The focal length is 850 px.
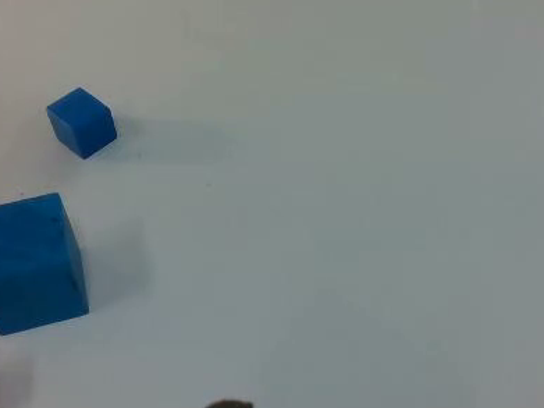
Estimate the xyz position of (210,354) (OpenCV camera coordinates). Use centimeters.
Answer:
(-3.2, 8.0, 44.8)

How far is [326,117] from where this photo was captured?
56.9 cm

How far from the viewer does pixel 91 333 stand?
460 millimetres

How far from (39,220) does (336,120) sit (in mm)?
212

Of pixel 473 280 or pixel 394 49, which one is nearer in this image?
pixel 473 280

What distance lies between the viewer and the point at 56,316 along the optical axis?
1.515 feet

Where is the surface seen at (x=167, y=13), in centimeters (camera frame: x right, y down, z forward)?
(-7.9, -14.5, 65.4)

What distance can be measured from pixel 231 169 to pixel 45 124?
0.13 meters

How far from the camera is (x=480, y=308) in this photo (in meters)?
0.46

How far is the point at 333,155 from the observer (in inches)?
21.45

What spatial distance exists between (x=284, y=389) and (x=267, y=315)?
0.05m

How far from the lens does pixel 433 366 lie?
17.24 inches

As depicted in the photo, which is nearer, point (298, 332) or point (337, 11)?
point (298, 332)

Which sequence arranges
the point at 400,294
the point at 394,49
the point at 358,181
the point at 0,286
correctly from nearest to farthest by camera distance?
the point at 0,286
the point at 400,294
the point at 358,181
the point at 394,49

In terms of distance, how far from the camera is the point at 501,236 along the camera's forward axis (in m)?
0.49

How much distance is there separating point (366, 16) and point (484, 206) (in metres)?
0.20

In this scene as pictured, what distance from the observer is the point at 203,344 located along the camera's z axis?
0.45 meters
